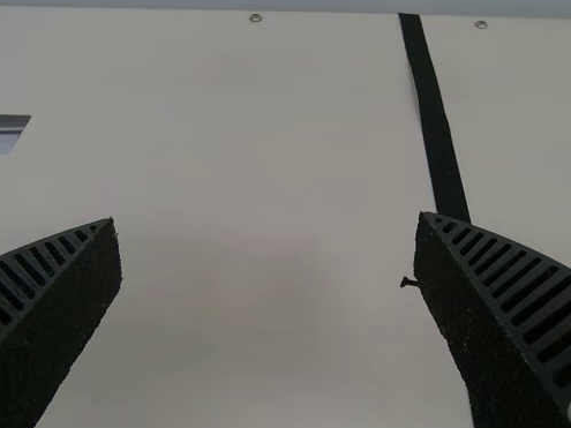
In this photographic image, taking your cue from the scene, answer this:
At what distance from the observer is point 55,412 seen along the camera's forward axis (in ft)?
0.828

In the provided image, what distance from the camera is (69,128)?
1.334 ft

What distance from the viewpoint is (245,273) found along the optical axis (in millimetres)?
308

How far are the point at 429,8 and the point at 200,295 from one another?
46.1 cm

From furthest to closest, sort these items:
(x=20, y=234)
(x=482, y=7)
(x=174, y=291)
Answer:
(x=482, y=7) → (x=20, y=234) → (x=174, y=291)

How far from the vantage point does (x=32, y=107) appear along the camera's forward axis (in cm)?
42.6

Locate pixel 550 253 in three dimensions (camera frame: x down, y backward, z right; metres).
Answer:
(0.028, -0.317, 0.190)

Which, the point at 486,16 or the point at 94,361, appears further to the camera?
the point at 486,16

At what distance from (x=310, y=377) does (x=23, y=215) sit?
0.815 feet

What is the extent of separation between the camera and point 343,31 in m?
0.498

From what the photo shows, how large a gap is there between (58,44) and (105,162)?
0.670ft

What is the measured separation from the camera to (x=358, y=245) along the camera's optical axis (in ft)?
1.055

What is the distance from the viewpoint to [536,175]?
363 mm

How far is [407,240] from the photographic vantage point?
12.76 inches

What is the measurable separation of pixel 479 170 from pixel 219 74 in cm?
25.9

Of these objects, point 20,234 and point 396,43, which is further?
point 396,43

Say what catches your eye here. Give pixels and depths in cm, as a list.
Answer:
- black strip [438,129]: 39.8 cm

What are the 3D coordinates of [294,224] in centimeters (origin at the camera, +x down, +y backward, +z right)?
(0.8, -33.4, 0.7)
